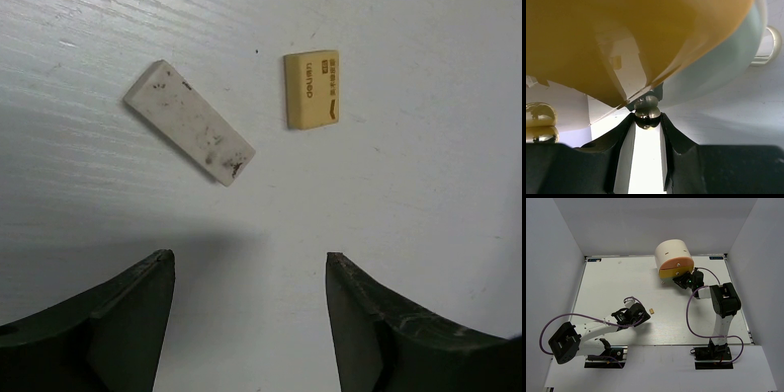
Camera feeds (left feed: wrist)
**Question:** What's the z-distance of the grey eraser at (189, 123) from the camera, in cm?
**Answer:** 15.5 cm

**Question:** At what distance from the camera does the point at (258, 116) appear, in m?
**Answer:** 0.182 m

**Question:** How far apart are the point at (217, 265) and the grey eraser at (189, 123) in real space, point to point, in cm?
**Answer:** 7.5 cm

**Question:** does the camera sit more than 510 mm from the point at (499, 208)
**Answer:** no

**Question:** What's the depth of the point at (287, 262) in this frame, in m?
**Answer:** 0.219 m

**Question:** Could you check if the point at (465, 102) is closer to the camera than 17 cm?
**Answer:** no

